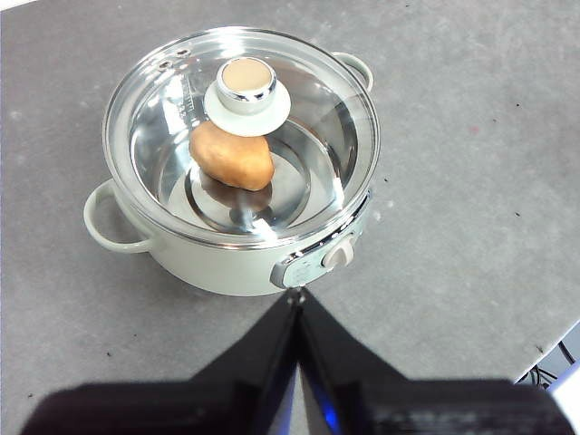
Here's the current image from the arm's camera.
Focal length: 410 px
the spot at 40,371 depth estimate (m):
0.38
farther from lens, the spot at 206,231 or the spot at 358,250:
spot at 358,250
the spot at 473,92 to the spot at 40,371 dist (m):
0.62
